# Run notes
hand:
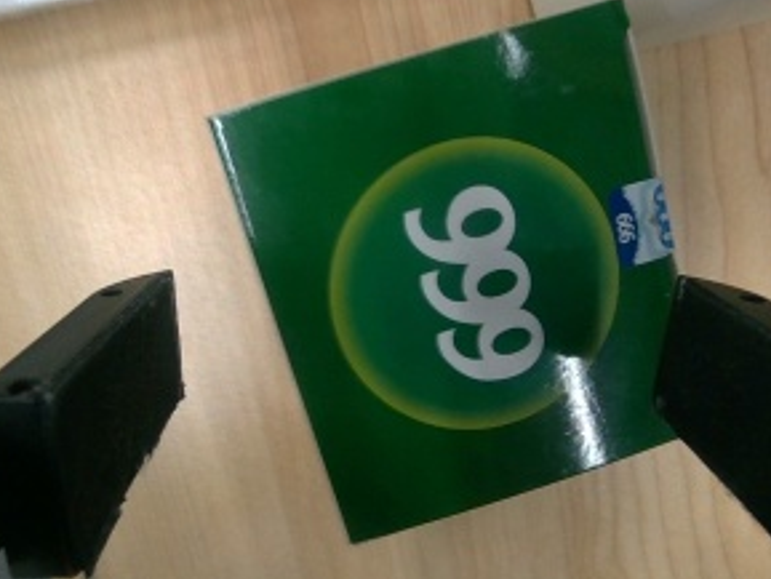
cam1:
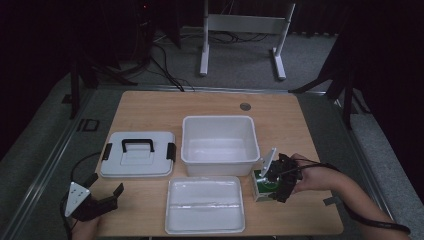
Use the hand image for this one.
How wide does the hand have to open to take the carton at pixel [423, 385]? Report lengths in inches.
around 2.9 inches
